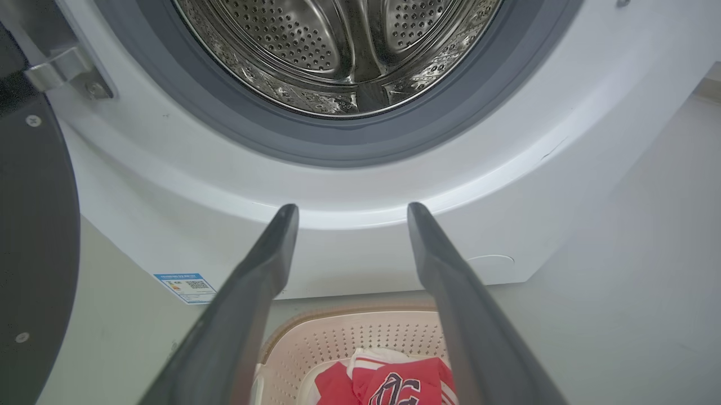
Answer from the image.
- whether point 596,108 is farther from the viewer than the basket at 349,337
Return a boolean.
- false
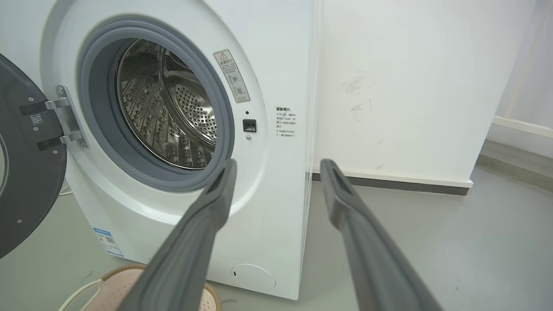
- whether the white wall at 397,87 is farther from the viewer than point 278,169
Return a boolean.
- true
